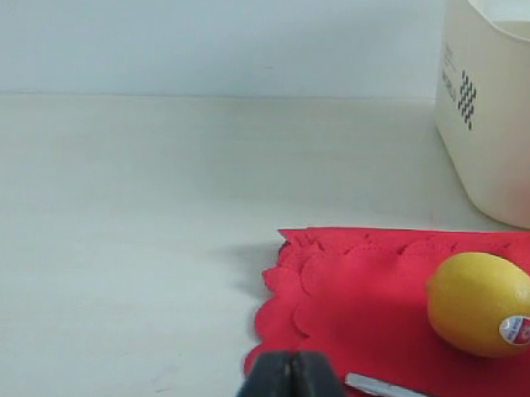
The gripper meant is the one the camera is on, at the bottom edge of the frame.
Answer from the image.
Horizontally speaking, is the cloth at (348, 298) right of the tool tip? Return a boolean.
True
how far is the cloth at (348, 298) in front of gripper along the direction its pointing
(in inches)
It's 10.1 inches.
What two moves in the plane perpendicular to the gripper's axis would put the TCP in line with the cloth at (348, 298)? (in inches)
Shift 1.4 inches right and 4.3 inches down.
